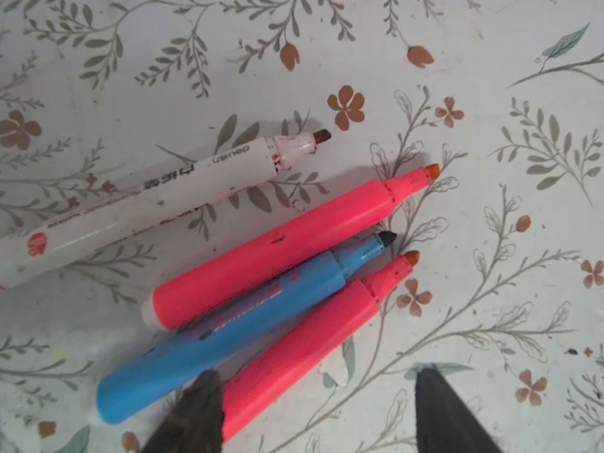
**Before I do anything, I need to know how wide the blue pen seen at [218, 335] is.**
approximately 1.6 centimetres

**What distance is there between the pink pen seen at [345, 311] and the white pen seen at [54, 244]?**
approximately 10.3 centimetres

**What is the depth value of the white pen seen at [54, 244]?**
approximately 12.7 centimetres

